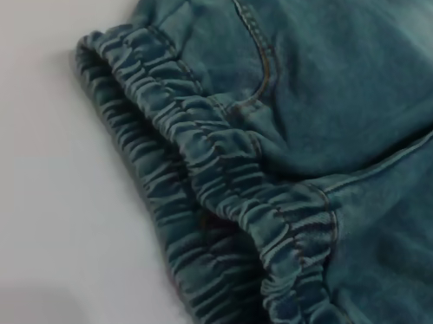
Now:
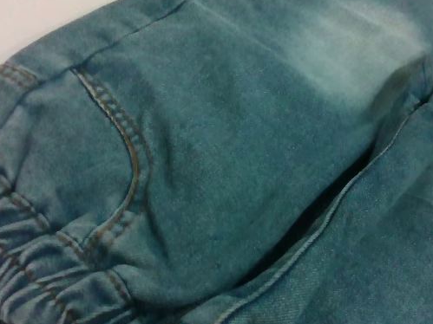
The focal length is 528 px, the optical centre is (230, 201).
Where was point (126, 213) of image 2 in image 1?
[257, 101]
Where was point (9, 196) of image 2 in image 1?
[176, 61]
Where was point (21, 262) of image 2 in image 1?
[183, 106]
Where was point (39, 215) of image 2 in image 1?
[196, 81]
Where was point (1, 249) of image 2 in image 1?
[169, 94]
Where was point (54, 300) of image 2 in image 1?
[206, 136]
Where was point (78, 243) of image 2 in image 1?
[223, 108]
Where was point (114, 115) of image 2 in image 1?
[254, 30]
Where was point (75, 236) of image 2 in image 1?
[221, 102]
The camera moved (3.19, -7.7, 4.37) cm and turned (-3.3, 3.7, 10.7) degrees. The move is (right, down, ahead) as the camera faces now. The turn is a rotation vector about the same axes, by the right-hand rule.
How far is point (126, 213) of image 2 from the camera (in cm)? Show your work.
Match in image 1: (257, 101)
Lens distortion: small
Corrected for the turn = (257, 101) rotated by (3.3, -3.7, -10.7) degrees = (201, 69)
Parallax in y = 69 - 213 = -144 px
Pixels from centre = 69 - 201 = -132 px
Depth = (focal length × move down - pixels from centre × move ahead) / parallax = (528 × (-7.7) - (-132) × 4.37) / (-144) = (-4065.6 - (-576.84)) / (-144) = -3488.76 / (-144) = 24.2 cm
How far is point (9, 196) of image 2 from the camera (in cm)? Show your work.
Match in image 1: (176, 61)
Lens distortion: small
Corrected for the turn = (176, 61) rotated by (3.3, -3.7, -10.7) degrees = (112, 43)
Parallax in y = 43 - 196 = -153 px
Pixels from centre = 43 - 201 = -158 px
Depth = (focal length × move down - pixels from centre × move ahead) / parallax = (528 × (-7.7) - (-158) × 4.37) / (-153) = (-4065.6 - (-690.46)) / (-153) = -3375.14 / (-153) = 22.1 cm
